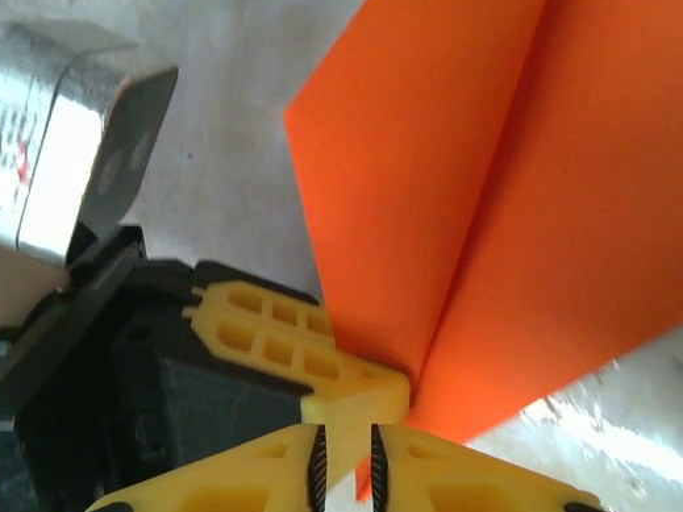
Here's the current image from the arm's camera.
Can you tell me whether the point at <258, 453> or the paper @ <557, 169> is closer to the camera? The point at <258, 453>
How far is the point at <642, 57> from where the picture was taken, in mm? 102 millimeters
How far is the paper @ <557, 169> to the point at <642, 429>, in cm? 5.9 centimeters
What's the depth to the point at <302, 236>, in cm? 18.9 centimeters
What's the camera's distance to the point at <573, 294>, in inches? 4.5 inches
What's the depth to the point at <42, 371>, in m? 0.104 meters
